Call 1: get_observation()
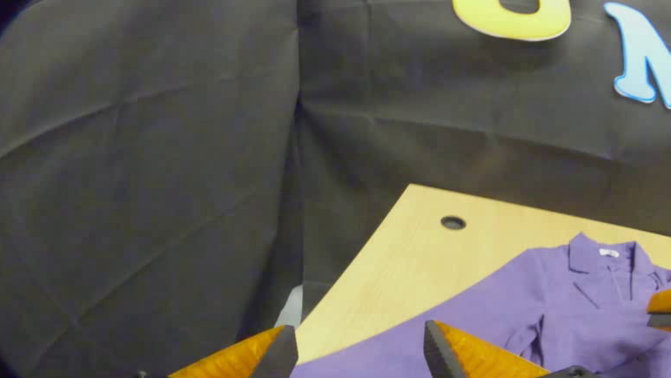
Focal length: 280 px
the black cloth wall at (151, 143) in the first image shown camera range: 544 mm
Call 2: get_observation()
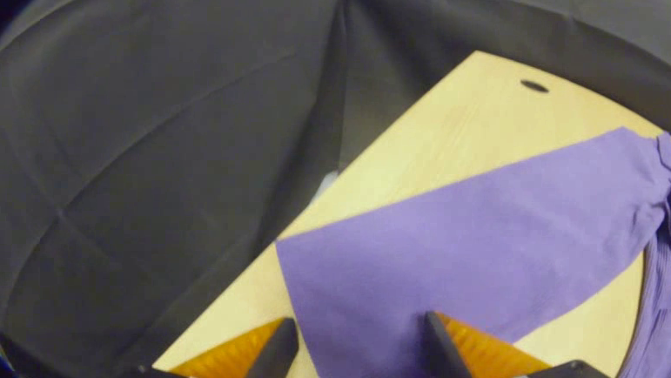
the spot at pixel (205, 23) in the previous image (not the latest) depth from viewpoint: 550 mm
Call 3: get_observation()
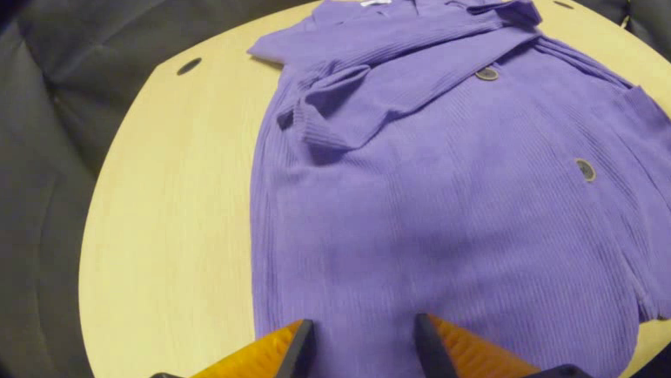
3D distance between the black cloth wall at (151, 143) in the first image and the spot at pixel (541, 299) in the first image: 860 mm
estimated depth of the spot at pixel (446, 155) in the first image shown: 715 mm
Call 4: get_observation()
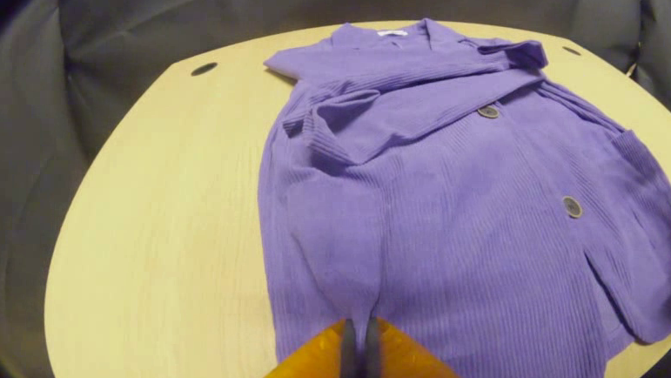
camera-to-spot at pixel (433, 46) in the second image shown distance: 649 mm
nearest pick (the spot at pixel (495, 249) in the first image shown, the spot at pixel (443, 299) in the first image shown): the spot at pixel (443, 299) in the first image shown
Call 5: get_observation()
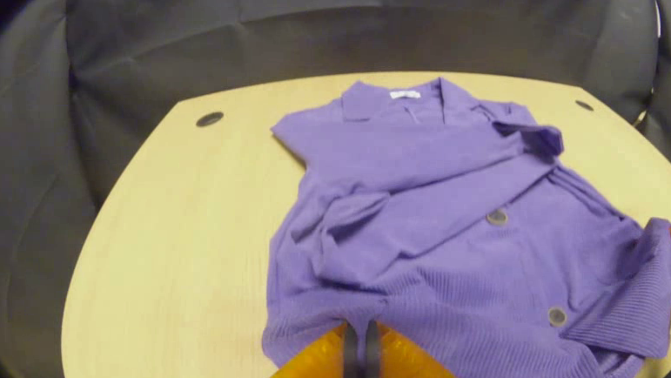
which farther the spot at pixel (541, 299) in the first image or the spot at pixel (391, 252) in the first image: the spot at pixel (391, 252) in the first image
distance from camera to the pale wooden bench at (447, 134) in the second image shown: 273 mm
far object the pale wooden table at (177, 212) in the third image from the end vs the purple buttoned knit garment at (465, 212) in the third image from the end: the pale wooden table
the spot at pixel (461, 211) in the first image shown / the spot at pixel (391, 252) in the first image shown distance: 241 mm
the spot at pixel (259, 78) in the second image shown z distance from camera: 598 mm
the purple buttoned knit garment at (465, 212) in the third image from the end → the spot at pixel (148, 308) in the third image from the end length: 288 mm
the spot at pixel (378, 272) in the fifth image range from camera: 221 mm
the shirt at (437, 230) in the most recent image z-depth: 244 mm
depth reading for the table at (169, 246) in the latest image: 286 mm
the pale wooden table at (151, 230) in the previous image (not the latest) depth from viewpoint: 221 mm
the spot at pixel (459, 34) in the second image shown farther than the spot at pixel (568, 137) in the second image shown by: 306 mm
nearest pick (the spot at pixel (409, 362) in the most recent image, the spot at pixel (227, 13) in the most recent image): the spot at pixel (409, 362) in the most recent image
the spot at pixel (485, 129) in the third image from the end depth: 192 mm
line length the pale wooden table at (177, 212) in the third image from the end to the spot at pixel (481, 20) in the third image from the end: 437 mm
